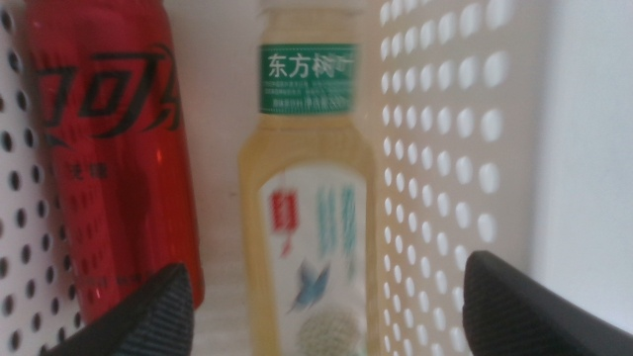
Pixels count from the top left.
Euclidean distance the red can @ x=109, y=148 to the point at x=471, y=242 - 0.19 m
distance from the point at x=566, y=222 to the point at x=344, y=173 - 0.16 m
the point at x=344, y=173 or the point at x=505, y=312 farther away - The point at x=344, y=173
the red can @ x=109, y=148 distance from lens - 0.17 m
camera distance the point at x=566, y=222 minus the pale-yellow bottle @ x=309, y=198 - 0.09 m
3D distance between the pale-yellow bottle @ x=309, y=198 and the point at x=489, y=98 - 0.13 m
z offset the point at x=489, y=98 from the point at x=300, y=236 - 0.07 m
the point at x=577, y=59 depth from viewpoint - 0.24 m
